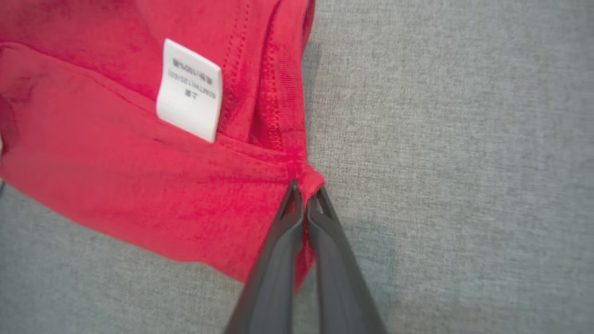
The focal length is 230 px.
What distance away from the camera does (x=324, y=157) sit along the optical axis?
0.107 meters

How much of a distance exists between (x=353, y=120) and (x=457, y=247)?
2.77 inches

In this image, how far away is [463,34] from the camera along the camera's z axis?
0.112m

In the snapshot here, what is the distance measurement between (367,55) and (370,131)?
0.135 feet

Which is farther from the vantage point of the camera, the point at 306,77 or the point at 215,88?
the point at 306,77

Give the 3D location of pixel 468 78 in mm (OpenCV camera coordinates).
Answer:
(82, -42, 106)

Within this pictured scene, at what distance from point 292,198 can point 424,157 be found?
0.062 m

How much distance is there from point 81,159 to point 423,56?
0.585ft

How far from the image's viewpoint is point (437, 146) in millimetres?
102

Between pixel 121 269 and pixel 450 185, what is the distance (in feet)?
0.534

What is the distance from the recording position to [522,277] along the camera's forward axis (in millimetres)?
90

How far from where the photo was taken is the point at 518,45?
10.7 cm

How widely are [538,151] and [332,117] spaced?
0.302 feet

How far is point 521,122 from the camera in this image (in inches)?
3.92

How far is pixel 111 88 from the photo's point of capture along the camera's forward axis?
110mm

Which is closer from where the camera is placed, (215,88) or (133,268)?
(215,88)

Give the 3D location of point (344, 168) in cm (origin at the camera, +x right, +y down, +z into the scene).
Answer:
(2.2, 0.1, 10.5)

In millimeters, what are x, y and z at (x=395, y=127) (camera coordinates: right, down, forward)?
(46, -18, 106)

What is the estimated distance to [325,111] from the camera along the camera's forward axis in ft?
0.365

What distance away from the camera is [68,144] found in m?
0.113
